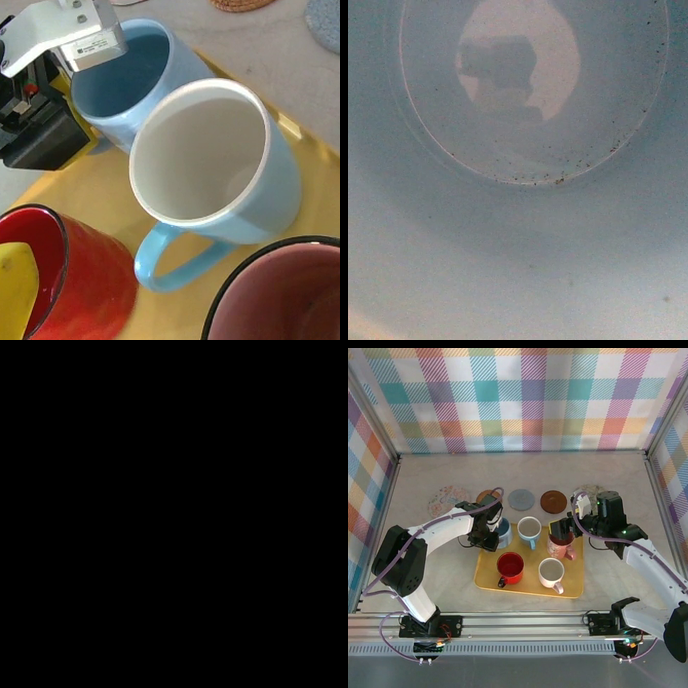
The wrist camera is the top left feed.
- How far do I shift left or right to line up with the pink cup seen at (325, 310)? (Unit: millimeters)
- 56 mm right
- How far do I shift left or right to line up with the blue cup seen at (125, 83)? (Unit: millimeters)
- 92 mm left
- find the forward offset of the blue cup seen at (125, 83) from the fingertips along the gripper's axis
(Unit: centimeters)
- 25.7 cm
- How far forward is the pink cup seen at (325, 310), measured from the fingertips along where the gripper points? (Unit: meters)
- 0.094 m
